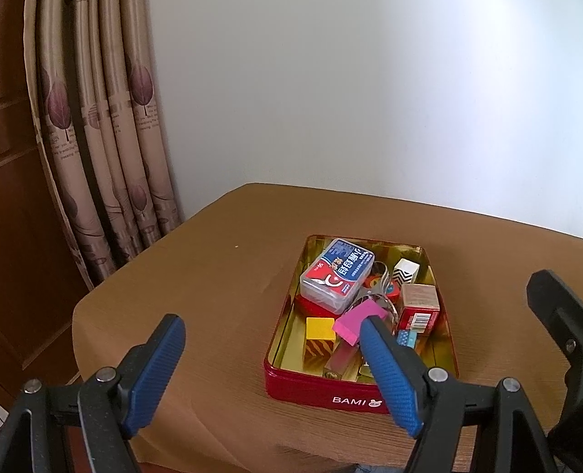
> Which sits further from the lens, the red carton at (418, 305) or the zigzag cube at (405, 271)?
the zigzag cube
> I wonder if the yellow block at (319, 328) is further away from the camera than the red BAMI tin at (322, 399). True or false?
true
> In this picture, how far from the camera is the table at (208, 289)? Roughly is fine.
39 cm
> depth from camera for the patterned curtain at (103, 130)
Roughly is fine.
64 cm
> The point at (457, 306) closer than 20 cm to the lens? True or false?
false
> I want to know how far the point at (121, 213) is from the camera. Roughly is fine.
76 cm
